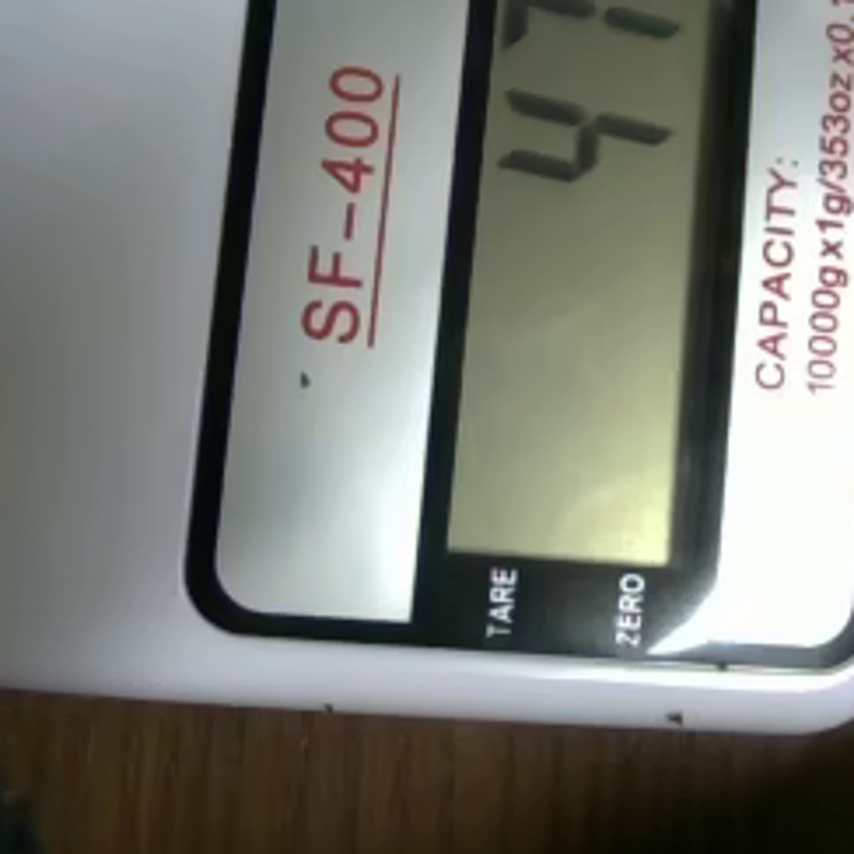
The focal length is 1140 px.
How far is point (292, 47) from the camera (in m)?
0.092
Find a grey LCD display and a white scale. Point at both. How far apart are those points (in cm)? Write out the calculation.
Grey LCD display: at (593, 138), depth ~ 9.7 cm
White scale: at (197, 232), depth ~ 9.0 cm
Difference across the image ~ 3.3 cm
Depth difference = 9.7 - 9.0 = 0.7 cm
Distance = sqrt(difference across the image**2 + depth difference**2) = sqrt(3.3**2 + 0.7**2) = 3.4 cm
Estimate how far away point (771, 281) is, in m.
0.098
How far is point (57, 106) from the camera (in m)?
0.089
